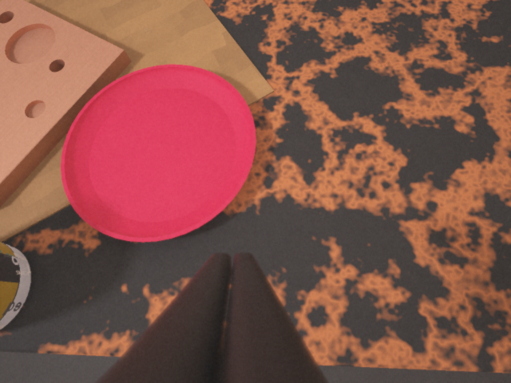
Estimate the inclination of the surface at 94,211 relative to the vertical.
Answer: 59 degrees
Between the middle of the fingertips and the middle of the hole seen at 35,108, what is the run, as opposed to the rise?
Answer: 23.4 cm
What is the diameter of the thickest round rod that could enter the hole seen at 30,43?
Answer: 4.8 cm
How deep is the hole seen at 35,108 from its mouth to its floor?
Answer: 0.4 cm
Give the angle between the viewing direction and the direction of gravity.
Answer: 21 degrees
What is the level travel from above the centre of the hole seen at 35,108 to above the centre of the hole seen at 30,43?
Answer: 7.7 cm
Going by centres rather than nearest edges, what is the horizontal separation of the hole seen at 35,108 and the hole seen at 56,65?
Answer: 4.6 cm
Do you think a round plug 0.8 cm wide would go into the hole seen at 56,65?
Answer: yes
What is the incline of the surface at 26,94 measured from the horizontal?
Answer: 0 degrees
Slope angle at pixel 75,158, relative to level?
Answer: 33 degrees
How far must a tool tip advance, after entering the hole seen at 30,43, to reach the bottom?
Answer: 0.5 cm
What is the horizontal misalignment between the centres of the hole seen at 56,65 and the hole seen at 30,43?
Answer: 4.3 cm
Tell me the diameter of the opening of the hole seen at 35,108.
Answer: 1.8 cm
